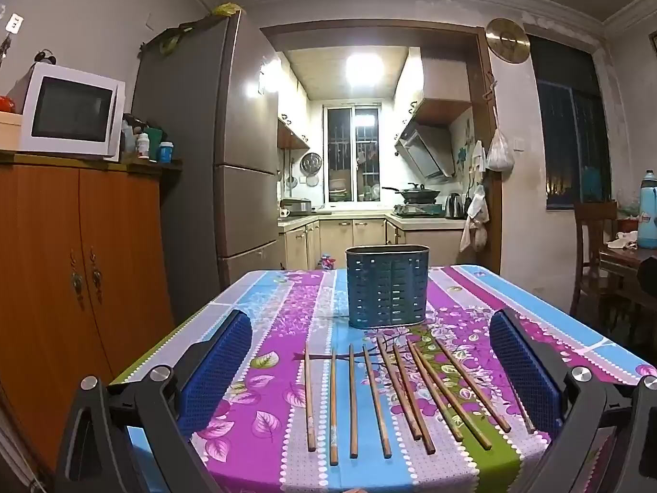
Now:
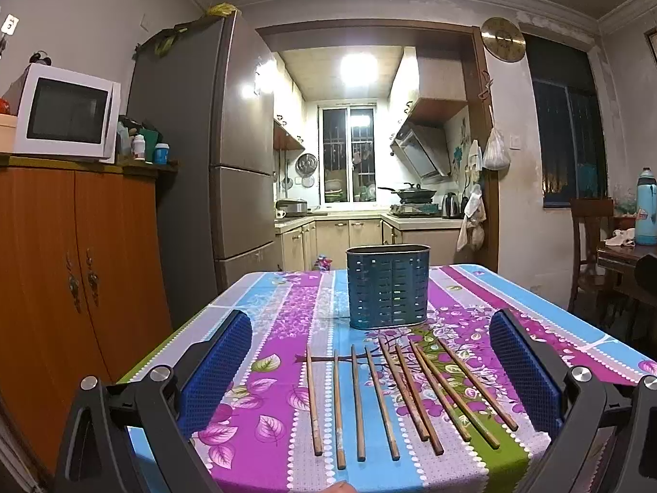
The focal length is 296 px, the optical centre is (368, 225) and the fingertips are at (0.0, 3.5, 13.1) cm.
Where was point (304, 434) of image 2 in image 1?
[299, 430]
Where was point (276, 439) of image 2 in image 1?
[272, 435]
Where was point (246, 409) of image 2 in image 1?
[243, 405]
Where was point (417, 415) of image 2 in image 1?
[411, 414]
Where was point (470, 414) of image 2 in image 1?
[463, 414]
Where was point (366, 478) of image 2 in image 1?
[358, 475]
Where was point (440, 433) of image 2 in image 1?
[433, 433]
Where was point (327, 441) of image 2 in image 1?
[321, 438]
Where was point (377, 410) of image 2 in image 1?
[371, 408]
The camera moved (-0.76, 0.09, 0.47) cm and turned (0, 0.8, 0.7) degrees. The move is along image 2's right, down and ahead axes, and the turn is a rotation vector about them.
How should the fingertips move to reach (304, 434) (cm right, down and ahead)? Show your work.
In image 1: (299, 430)
Lens distortion: too large to triangulate
Estimated depth ≈ 24.2 cm
Right of the camera ≈ -6.5 cm
Down from the camera ≈ 21.4 cm
From the fingertips = (right, down, depth) - fingertips = (-6.5, 21.4, 24.2) - (0.0, 3.5, 13.1) = (-6.5, 17.9, 11.1) cm
Between the fingers? no
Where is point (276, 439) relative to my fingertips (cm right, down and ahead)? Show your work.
In image 1: (272, 435)
Lens distortion: too large to triangulate
Estimated depth ≈ 23.1 cm
Right of the camera ≈ -9.3 cm
Down from the camera ≈ 21.7 cm
From the fingertips = (right, down, depth) - fingertips = (-9.3, 21.7, 23.1) - (0.0, 3.5, 13.1) = (-9.3, 18.2, 10.0) cm
Between the fingers? no
